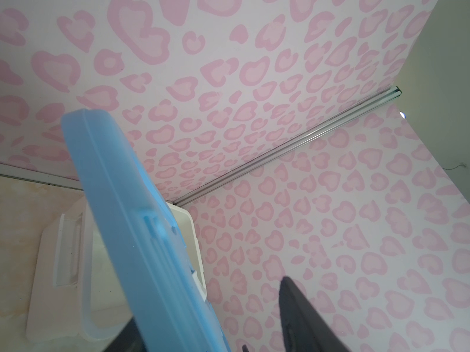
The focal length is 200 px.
Pulling the white bin located at column 77, row 301 toward the side edge of the photo it's farthest from: left or right? Right
Someone directly in front of the camera, looking back at it, wants to face the white bin located at column 77, row 301. Should they turn left or right? Right
